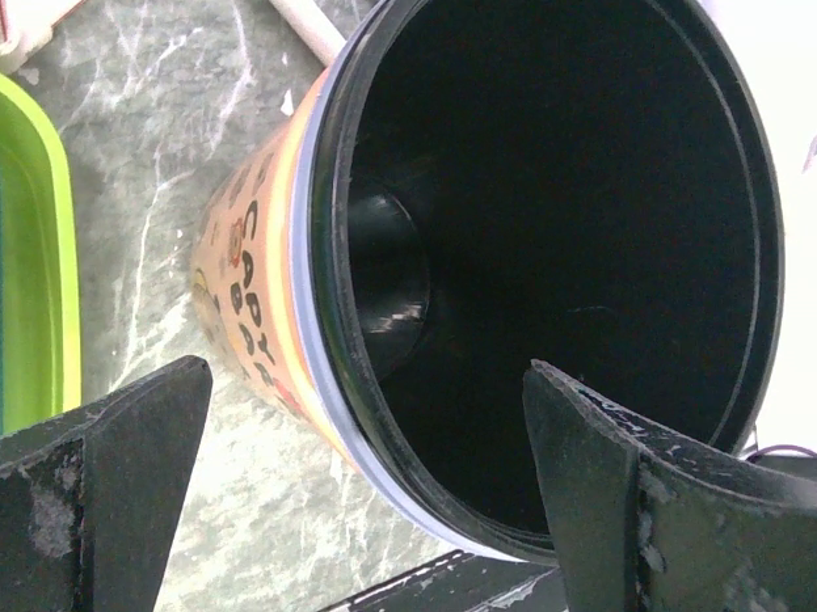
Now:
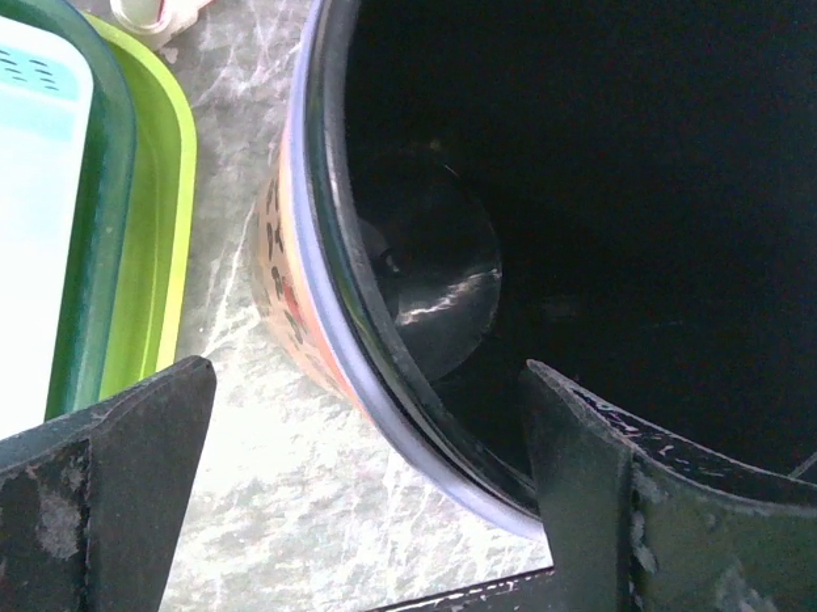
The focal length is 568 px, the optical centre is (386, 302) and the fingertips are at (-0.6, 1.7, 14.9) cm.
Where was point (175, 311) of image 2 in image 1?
[74, 338]
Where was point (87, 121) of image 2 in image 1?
out of view
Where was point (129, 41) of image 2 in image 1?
out of view
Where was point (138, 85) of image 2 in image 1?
out of view
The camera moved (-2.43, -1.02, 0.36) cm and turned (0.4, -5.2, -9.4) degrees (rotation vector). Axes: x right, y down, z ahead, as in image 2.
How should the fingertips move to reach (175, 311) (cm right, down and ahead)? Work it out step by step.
Same point in image 1: (74, 338)
Lens distortion: small
With the camera's turn undone = (74, 338) rotated by (-0.4, 5.2, 9.4) degrees = (136, 295)
Disparity in x = 136 - 175 = -39 px
Pixels from centre = 136 - 386 = -250 px
Depth = (focal length · move right - pixels from centre · move ahead) / disparity = (568 · (-2.43) - (-250) · 0.36) / (-39) = (-1380.24 - (-90)) / (-39) = -1290.24 / (-39) = 33.1 cm
Right of the camera = (x - centre x) · depth / focal length = (175 - 386) · 33.1 / 568 = -12.3 cm
Down from the camera = (y - centre y) · depth / focal length = (311 - 302) · 33.1 / 568 = 0.5 cm
From the fingertips = (right, down, depth) - fingertips = (-12.3, 0.5, 33.1) - (-0.6, 1.7, 14.9) = (-11.7, -1.2, 18.2) cm
Between the fingers? no
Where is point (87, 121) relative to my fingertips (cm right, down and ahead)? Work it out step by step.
Same point in image 1: out of view, so can't triangulate
Estimated depth ≈ 25.2 cm
Right of the camera ≈ -13.4 cm
Down from the camera ≈ -8.1 cm
From the fingertips = (right, down, depth) - fingertips = (-13.4, -8.1, 25.2) - (-0.6, 1.7, 14.9) = (-12.8, -9.8, 10.3) cm
Between the fingers? no
